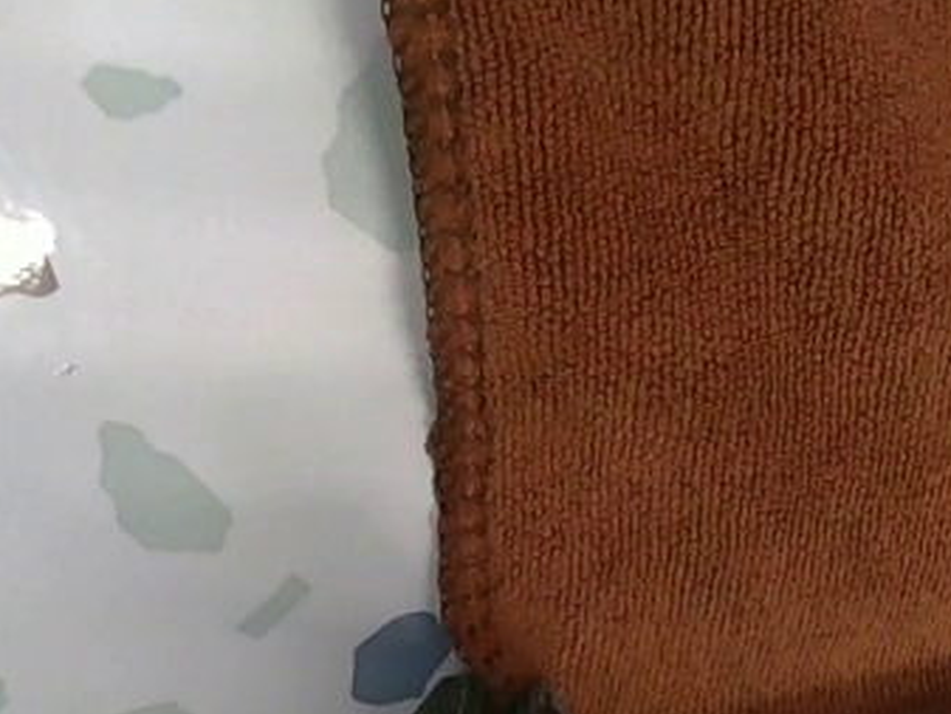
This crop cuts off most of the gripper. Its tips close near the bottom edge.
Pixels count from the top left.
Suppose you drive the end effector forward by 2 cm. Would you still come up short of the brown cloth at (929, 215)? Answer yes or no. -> yes
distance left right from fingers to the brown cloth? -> 5.3 cm to the right
